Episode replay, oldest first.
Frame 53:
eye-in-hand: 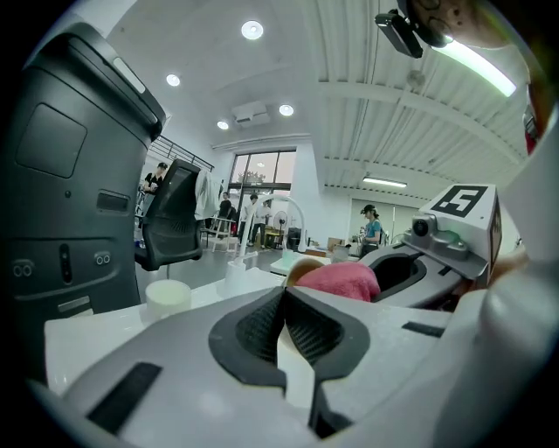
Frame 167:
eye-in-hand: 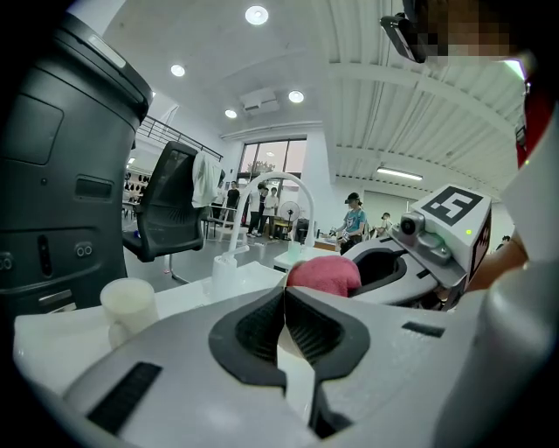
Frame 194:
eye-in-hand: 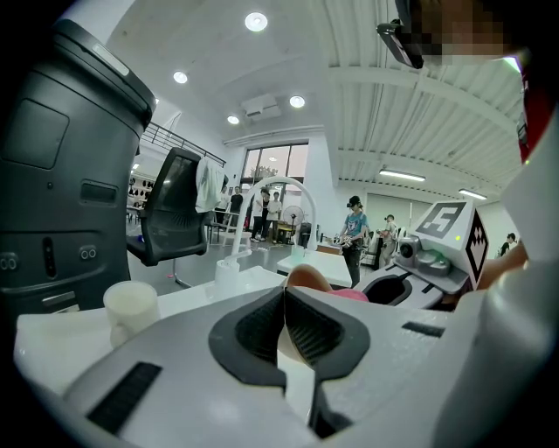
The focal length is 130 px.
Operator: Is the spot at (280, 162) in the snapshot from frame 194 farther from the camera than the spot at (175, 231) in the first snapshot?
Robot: yes
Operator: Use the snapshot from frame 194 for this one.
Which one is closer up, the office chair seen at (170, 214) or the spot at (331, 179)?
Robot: the office chair seen at (170, 214)
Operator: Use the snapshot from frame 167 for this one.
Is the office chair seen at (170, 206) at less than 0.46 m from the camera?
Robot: no
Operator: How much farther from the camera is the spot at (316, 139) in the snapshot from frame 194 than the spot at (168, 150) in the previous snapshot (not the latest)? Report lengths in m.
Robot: 4.04 m
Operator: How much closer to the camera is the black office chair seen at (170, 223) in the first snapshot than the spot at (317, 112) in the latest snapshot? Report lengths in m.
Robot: 3.14 m
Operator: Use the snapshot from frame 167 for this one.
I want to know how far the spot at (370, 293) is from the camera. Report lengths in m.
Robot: 0.09 m
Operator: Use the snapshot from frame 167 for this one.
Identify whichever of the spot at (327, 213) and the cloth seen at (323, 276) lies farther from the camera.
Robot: the spot at (327, 213)
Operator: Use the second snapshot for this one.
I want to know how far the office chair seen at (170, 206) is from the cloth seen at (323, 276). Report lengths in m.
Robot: 0.83 m
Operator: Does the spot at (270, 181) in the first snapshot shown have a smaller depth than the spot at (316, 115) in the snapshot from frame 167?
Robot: no
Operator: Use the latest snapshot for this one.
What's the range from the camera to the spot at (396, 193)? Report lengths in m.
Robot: 3.65 m
